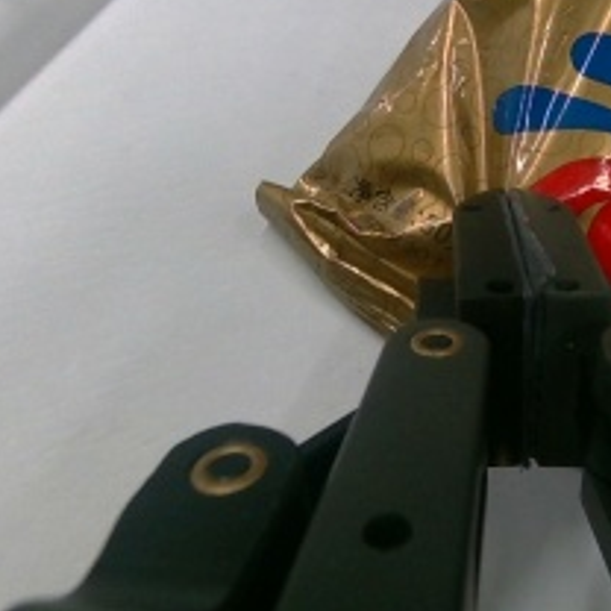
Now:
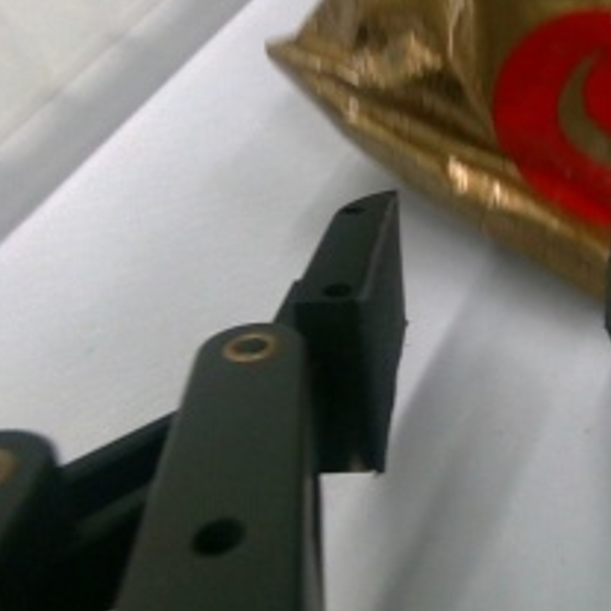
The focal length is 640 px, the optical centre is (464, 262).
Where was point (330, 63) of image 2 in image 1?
moved
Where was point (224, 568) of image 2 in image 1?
on the gripper
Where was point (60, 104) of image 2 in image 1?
out of view
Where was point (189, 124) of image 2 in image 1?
[92, 101]
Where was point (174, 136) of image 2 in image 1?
[73, 116]
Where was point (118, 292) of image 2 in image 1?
[3, 313]
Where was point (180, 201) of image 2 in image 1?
[80, 196]
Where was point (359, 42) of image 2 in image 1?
moved
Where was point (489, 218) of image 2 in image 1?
moved
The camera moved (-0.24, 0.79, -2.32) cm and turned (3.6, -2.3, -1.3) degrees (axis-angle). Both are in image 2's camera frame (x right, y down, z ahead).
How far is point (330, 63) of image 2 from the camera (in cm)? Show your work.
Match in image 1: it moved, so can't triangulate
Estimated depth ≈ 12.2 cm
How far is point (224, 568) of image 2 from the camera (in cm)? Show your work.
Match in image 1: it moves with the camera, so can't triangulate
Estimated depth ≈ 4.8 cm
